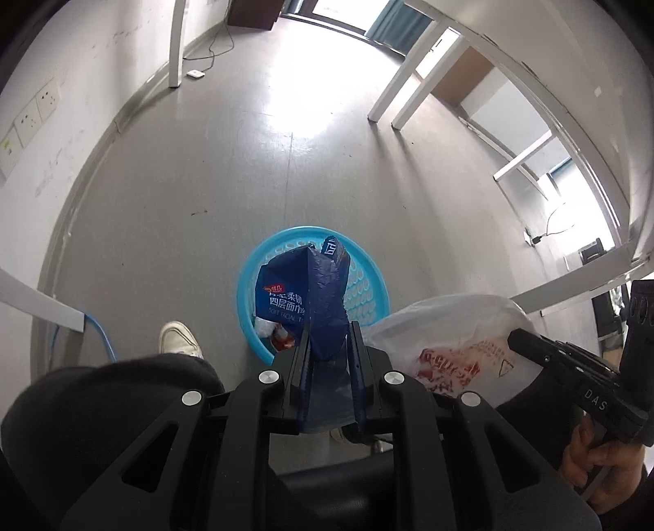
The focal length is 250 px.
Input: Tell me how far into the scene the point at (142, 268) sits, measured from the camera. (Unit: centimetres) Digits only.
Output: 52.0
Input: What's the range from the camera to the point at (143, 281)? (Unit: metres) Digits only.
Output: 0.512
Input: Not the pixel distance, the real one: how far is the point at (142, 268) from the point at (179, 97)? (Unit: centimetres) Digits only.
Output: 80.6
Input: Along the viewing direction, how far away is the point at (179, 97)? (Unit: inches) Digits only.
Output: 29.6
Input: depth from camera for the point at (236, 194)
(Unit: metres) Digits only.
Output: 0.703
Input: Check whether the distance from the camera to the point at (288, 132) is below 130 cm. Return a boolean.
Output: True
